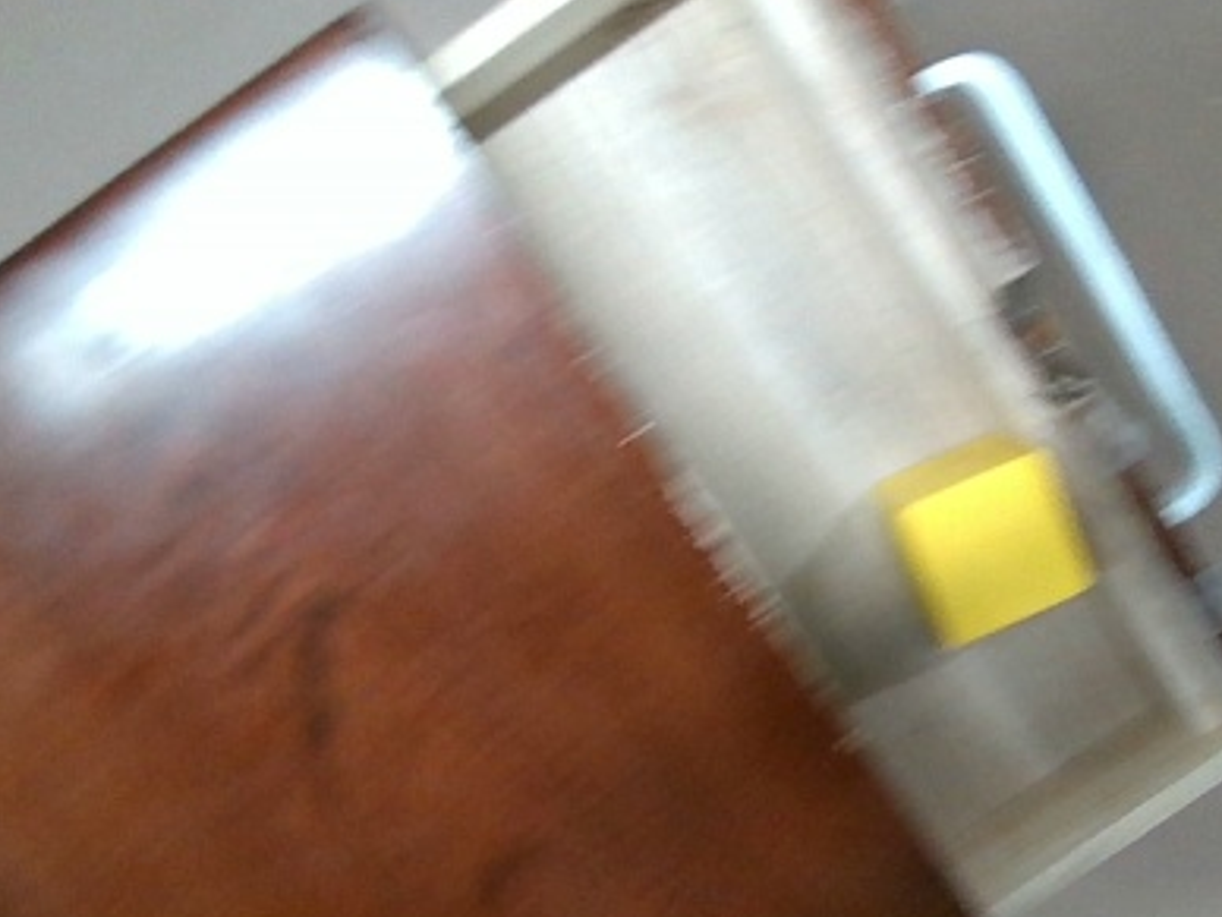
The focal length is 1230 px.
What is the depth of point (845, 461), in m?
0.418
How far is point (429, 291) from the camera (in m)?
0.311
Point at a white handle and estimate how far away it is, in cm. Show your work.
Pixel: (1066, 222)
Edge pixels: (956, 58), (1208, 498)
Span in pixels = √((1208 − 956)² + (498 − 58)²) = 507 px
Physical span ≈ 16.1 cm
Depth = focal length × physical span / span in pixels = 1230 × 16.1 / 507 = 39.1 cm
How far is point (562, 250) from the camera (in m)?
0.395
